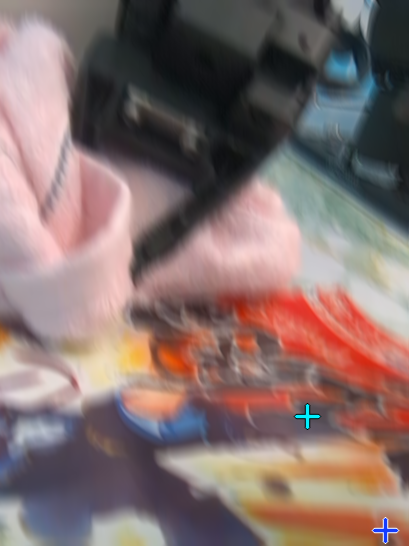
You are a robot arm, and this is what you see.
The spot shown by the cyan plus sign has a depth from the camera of 6.0 inches.
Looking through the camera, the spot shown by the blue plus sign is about 4.6 inches away.
